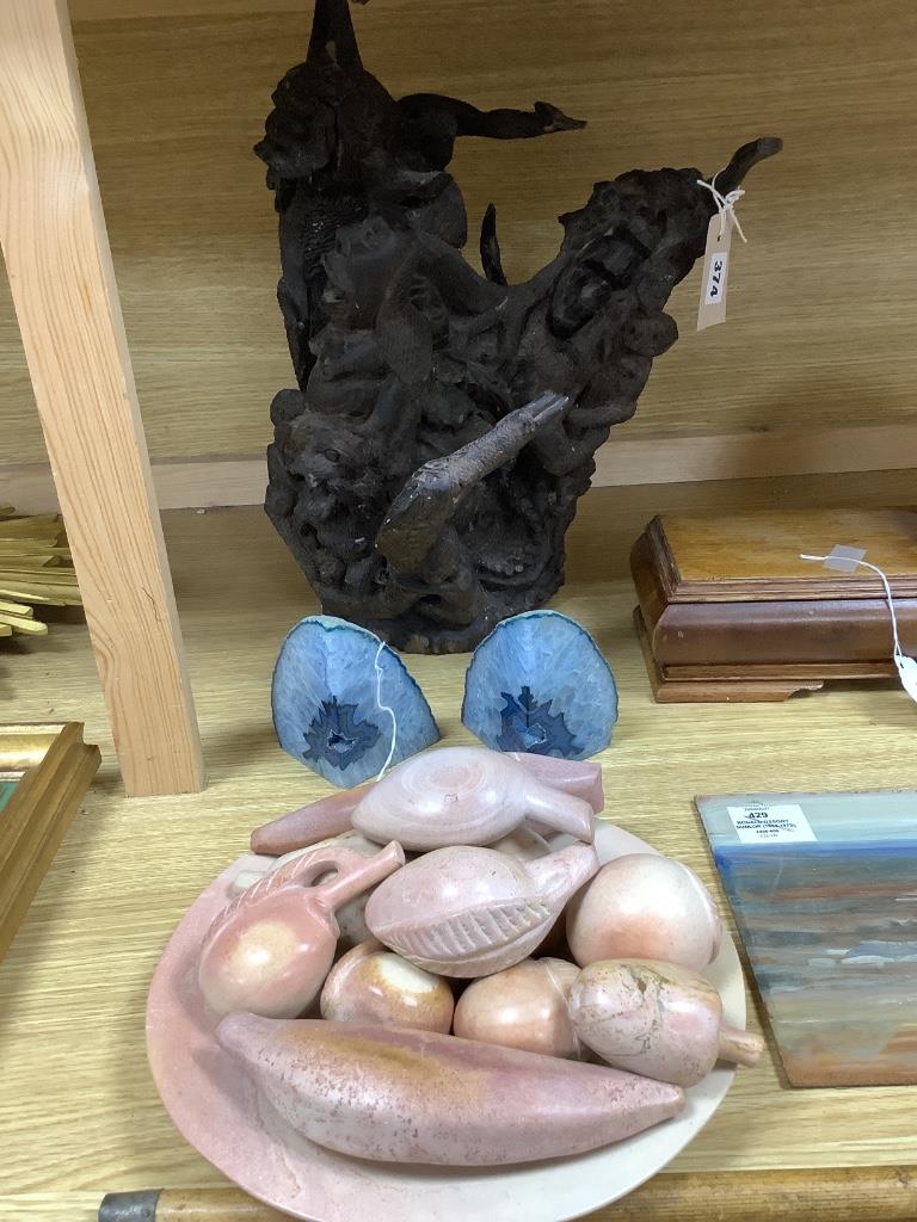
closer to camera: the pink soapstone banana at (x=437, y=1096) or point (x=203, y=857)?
The pink soapstone banana at (x=437, y=1096)

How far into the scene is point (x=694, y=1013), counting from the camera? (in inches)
Roughly 28.1 inches

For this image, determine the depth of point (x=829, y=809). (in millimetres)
Roughly 950 millimetres

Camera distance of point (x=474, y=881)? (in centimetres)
Roughly 75.2 centimetres

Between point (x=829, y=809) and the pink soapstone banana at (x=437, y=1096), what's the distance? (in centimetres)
Roughly 34.5 centimetres

